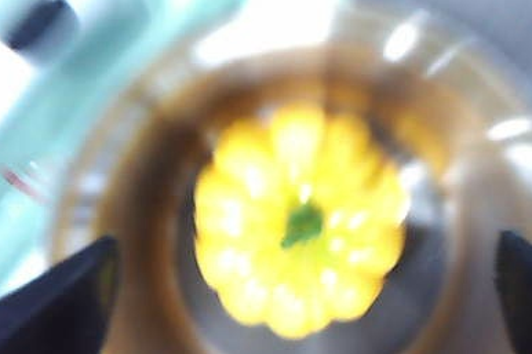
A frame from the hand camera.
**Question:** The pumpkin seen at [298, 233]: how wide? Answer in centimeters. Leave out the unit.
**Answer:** 7.3

